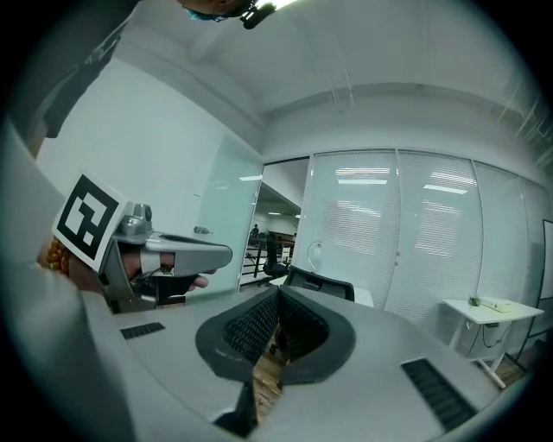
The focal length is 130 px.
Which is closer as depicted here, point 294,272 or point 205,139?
point 294,272

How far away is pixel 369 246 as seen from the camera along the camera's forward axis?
1154 mm

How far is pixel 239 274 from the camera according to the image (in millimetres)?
2041

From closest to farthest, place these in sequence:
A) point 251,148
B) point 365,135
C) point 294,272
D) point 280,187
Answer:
point 294,272
point 365,135
point 251,148
point 280,187

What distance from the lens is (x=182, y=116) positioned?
1085 mm

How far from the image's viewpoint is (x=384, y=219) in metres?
1.111

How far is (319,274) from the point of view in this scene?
4.537 feet

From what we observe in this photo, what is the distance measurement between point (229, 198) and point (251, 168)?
634 mm

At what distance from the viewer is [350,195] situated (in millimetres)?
1365

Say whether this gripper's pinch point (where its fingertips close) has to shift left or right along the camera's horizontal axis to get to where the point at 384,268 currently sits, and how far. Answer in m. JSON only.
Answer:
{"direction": "right", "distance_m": 1.057}

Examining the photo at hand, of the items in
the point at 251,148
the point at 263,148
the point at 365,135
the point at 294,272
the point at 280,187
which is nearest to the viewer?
the point at 294,272

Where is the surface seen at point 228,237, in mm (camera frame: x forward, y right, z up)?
(1815, -711, -261)

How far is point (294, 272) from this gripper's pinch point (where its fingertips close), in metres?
0.522

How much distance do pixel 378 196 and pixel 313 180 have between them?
32.44 inches

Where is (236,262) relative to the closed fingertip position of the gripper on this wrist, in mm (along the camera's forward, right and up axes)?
(1859, -648, -617)

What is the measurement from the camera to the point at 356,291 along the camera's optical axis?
3.456 feet

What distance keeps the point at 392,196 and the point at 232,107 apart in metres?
2.593

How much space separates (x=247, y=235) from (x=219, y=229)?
51.7cm

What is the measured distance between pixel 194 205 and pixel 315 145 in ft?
5.947

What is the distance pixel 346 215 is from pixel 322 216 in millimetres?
280

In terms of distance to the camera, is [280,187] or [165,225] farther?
[280,187]

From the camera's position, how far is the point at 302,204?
1.684 meters

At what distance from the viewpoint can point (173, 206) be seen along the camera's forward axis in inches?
47.63

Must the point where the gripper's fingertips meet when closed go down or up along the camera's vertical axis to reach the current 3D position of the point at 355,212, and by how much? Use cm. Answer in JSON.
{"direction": "up", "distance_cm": 13.0}

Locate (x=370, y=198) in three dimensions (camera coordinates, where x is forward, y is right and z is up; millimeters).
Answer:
(1234, 1005, 237)

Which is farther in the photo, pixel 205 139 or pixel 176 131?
pixel 205 139

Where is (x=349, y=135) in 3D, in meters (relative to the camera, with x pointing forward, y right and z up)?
(1.445, 0.967, 1.143)
